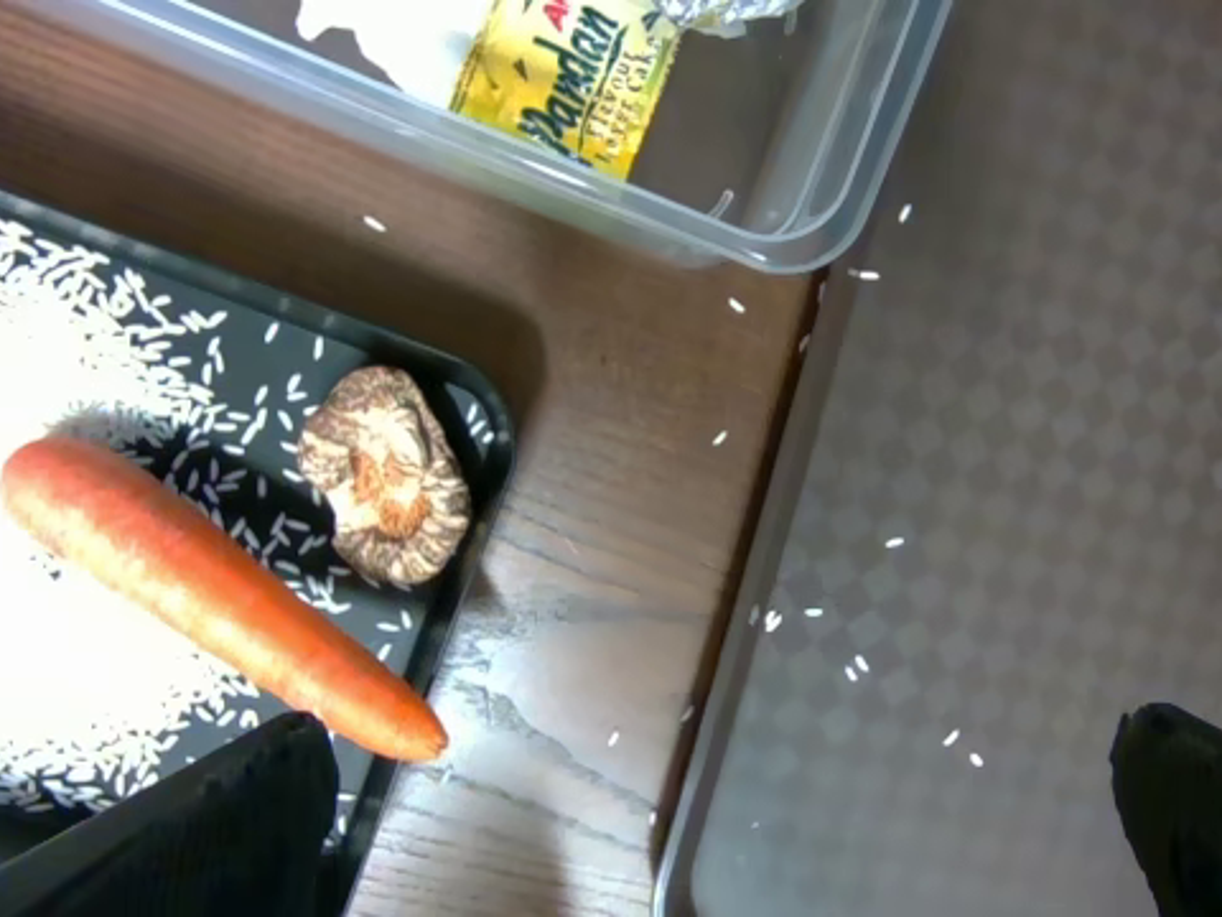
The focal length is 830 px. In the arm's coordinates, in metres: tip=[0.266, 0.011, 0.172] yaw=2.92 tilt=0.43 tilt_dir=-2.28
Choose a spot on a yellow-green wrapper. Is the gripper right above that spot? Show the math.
Yellow-green wrapper: pixel (574, 80)
Where the gripper would land: (608, 517)
Offset right in the picture ≈ -0.011 m
Offset up in the picture ≈ 0.131 m
Picture right, in the arm's axes = (cos(yaw), sin(yaw)) = (cos(2.92), sin(2.92)) = (-0.976, 0.220)
Picture up, in the arm's axes = (-sin(yaw), cos(yaw)) = (-0.220, -0.976)
Move = offset right × picture right + offset up × picture up = -0.011 × (-0.976, 0.220) + 0.131 × (-0.220, -0.976) = (-0.018, -0.130) m
Goal = tip + move = (0.266, 0.011) + (-0.018, -0.130) = (0.248, -0.119) m
Length of the move = √((-0.018)² + (-0.130)²) = 0.131 m
Lined up (within 0.02 m)? 0.131 ≥ 0.02, so no
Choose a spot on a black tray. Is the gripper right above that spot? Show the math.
Black tray: pixel (454, 393)
Where the gripper would land: (608, 517)
Offset right in the picture ≈ -0.048 m
Offset up in the picture ≈ 0.040 m
Picture right, in the arm's axes = (cos(yaw), sin(yaw)) = (cos(2.92), sin(2.92)) = (-0.976, 0.220)
Picture up, in the arm's axes = (-sin(yaw), cos(yaw)) = (-0.220, -0.976)
Move = offset right × picture right + offset up × picture up = -0.048 × (-0.976, 0.220) + 0.040 × (-0.220, -0.976) = (0.038, -0.050) m
Goal = tip + move = (0.266, 0.011) + (0.038, -0.050) = (0.304, -0.039) m
Length of the move = √(0.038² + (-0.050)²) = 0.063 m
Lined up (within 0.02 m)? 0.063 ≥ 0.02, so no
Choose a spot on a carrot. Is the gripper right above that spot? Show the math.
Carrot: pixel (215, 599)
Where the gripper would land: (608, 517)
Offset right in the picture ≈ -0.103 m
Offset up in the picture ≈ -0.012 m
Picture right, in the arm's axes = (cos(yaw), sin(yaw)) = (cos(2.92), sin(2.92)) = (-0.976, 0.220)
Picture up, in the arm's axes = (-sin(yaw), cos(yaw)) = (-0.220, -0.976)
Move = offset right × picture right + offset up × picture up = -0.103 × (-0.976, 0.220) + (-0.012) × (-0.220, -0.976) = (0.103, -0.011) m
Goal = tip + move = (0.266, 0.011) + (0.103, -0.011) = (0.369, 0.000) m
Length of the move = √(0.103² + (-0.011)²) = 0.104 m
Lined up (within 0.02 m)? 0.104 ≥ 0.02, so no
